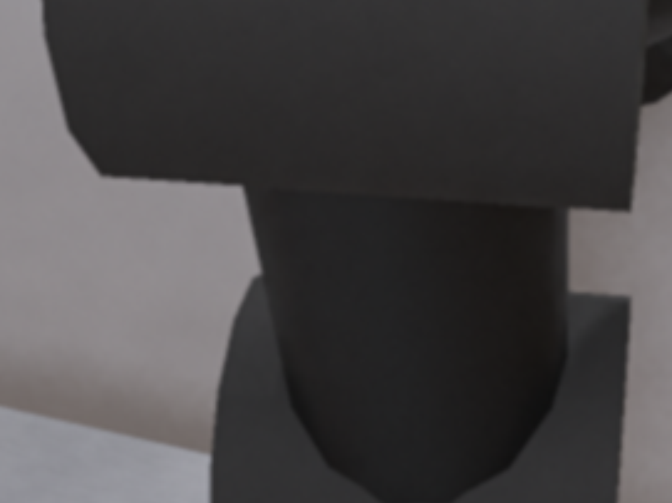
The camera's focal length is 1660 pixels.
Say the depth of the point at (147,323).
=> It's roughly 107.2 centimeters from the lens.
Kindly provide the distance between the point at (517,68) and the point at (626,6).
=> That's roughly 2.2 centimeters.
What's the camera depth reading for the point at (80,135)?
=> Its depth is about 31.6 centimeters.
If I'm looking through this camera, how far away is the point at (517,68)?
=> It's 28.5 centimeters away.
